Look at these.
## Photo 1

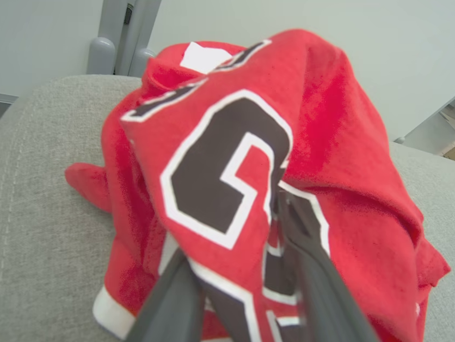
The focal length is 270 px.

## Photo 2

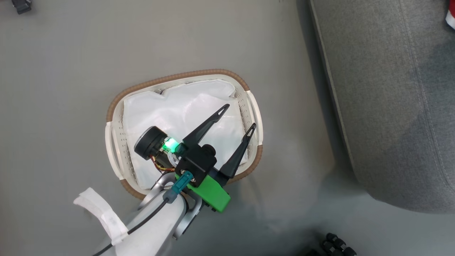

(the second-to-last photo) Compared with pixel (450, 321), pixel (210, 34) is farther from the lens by 29.2 cm.
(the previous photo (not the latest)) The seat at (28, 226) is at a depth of 14.5 cm.
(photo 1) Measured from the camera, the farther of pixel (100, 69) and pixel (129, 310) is pixel (100, 69).
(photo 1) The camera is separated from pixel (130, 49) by 47.8 cm.
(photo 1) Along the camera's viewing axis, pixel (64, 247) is 14.0 cm out.
